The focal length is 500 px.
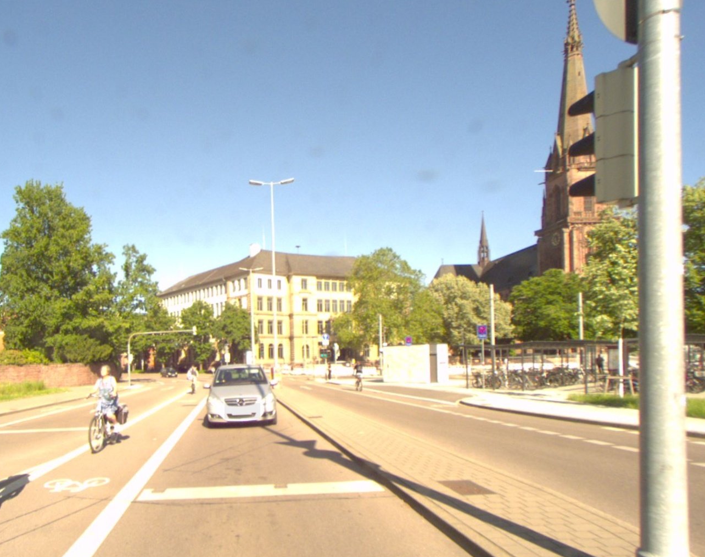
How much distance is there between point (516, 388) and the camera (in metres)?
29.1

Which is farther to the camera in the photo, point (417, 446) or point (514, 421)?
point (514, 421)

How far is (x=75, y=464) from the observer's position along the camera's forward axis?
7.84 metres

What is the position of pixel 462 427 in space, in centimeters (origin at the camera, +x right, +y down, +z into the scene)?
(258, 370, 1303)

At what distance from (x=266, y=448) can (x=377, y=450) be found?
7.46 ft

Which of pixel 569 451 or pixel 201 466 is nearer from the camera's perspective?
pixel 201 466

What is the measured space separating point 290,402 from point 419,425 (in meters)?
6.81

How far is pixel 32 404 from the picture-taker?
69.3ft

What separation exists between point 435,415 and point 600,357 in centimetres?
3651

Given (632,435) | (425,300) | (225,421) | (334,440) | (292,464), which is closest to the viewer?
(292,464)

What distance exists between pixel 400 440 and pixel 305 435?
7.76ft

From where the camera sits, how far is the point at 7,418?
16163 mm

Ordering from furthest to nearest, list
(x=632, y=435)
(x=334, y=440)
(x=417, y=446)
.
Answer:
(x=632, y=435) → (x=334, y=440) → (x=417, y=446)

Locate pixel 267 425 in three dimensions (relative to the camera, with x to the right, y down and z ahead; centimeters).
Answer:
(-227, 388, 1290)

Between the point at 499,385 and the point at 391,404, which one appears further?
the point at 499,385

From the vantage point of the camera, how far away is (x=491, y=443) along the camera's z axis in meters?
10.2

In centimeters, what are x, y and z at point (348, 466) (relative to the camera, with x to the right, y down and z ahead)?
(-8, 290, 768)

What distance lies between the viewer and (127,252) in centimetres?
5224

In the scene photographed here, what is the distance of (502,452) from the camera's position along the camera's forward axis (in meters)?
9.36

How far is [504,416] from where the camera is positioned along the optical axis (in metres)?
16.3

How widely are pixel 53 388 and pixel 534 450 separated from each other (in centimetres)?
3407

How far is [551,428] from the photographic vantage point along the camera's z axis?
43.9 feet

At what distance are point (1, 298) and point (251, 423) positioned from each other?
70.7 metres
